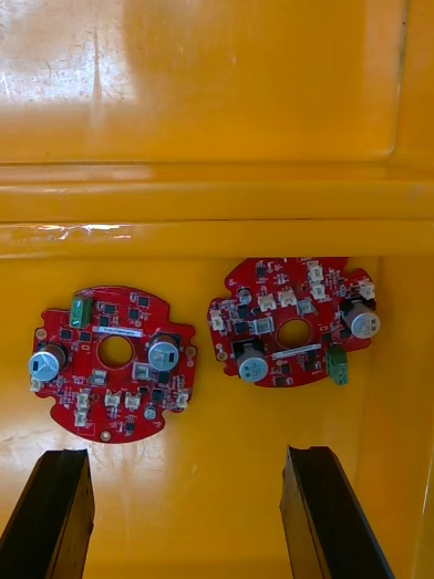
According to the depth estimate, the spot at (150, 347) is 23.4cm from the camera.
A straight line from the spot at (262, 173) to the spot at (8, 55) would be 13.9cm long.
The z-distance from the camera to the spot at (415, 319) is 21.6cm.
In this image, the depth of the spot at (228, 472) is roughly 28.4cm.
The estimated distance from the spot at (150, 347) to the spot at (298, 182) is 11.9cm.
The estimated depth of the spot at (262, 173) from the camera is 19.1cm.
